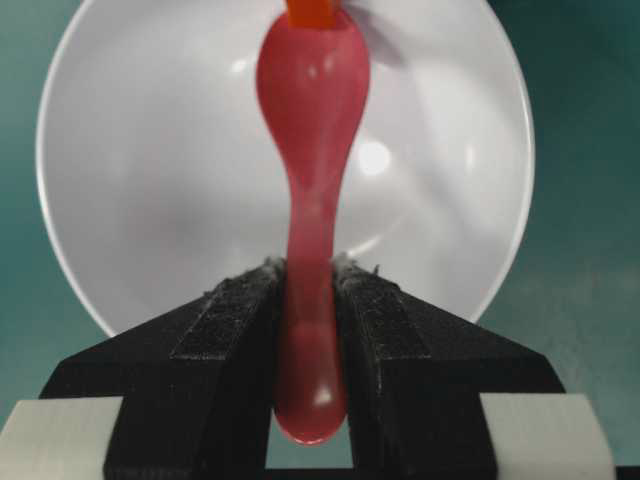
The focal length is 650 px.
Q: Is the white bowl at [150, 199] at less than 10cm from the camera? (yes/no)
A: No
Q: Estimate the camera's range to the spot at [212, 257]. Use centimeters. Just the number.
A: 26.2
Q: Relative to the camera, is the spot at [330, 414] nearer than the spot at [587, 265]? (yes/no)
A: Yes
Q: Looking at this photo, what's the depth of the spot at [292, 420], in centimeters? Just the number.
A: 14.7
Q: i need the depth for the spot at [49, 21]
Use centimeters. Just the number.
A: 27.6
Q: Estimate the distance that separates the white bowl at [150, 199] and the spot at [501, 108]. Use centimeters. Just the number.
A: 13.3
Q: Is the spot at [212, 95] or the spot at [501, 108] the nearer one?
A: spot at [501, 108]
